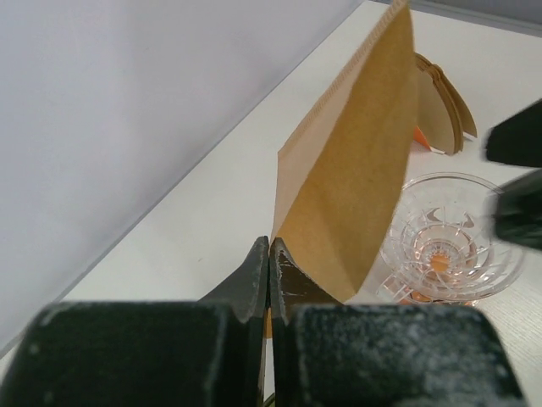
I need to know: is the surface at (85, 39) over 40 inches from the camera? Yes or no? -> No
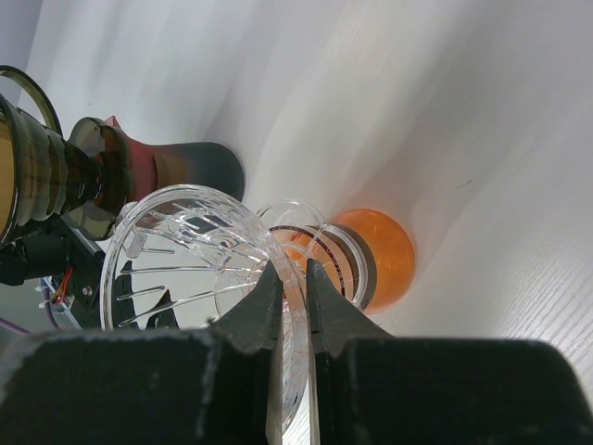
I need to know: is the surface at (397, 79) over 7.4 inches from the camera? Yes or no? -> Yes
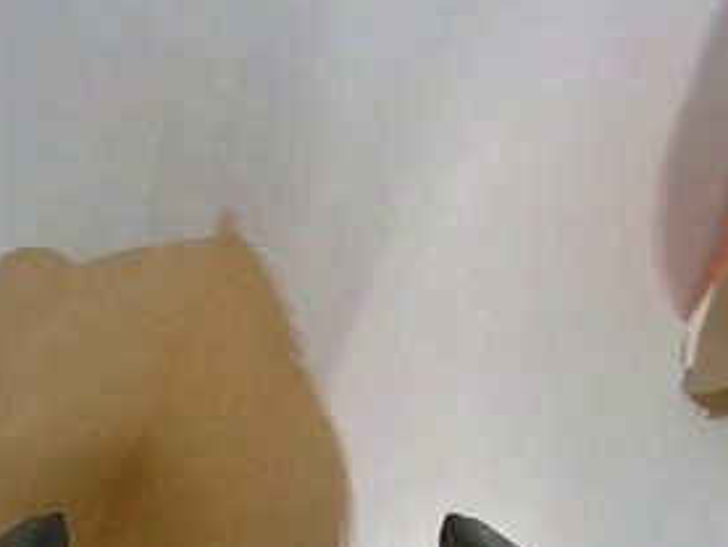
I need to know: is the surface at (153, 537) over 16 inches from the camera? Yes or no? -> No
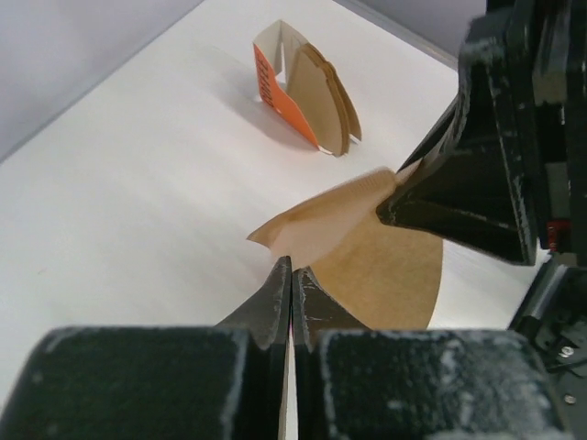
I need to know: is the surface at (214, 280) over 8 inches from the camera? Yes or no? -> Yes
